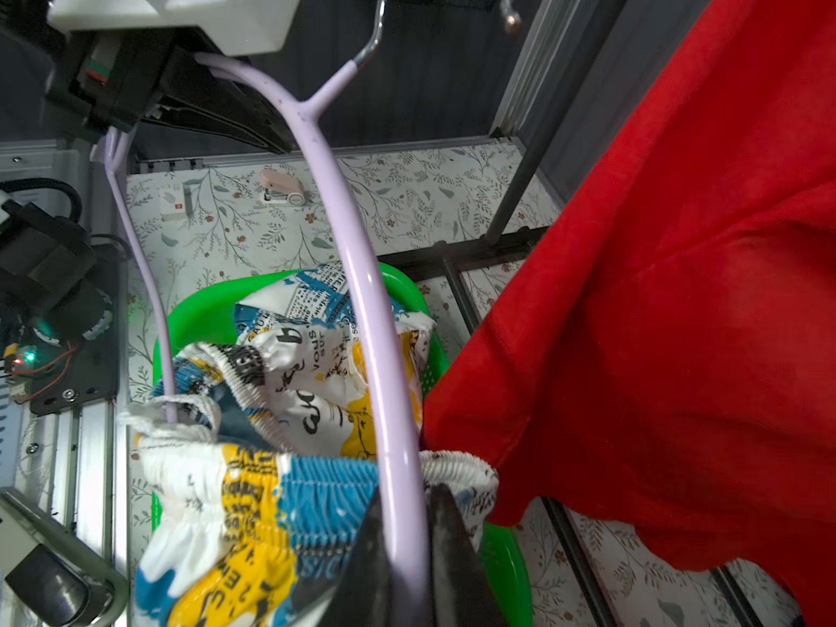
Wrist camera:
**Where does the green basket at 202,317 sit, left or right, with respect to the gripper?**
left

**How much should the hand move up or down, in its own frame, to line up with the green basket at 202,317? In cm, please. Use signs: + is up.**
-8.9

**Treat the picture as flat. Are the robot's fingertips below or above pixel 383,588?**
above

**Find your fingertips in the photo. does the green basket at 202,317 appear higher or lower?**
higher

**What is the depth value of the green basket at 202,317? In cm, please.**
36.2

